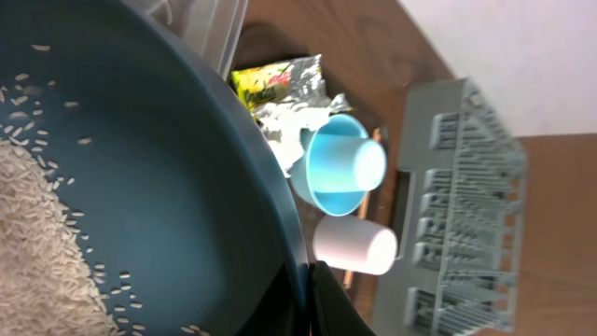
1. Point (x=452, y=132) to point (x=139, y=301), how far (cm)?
roughly 49.1 cm
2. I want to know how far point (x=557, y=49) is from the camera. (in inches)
22.2 in from the camera.
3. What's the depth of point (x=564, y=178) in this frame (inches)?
Roughly 33.6 in.
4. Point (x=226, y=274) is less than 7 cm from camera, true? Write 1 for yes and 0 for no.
0
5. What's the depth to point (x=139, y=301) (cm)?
Looks like 12.6 cm.
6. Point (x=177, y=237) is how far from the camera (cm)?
Depth: 11.6 cm.
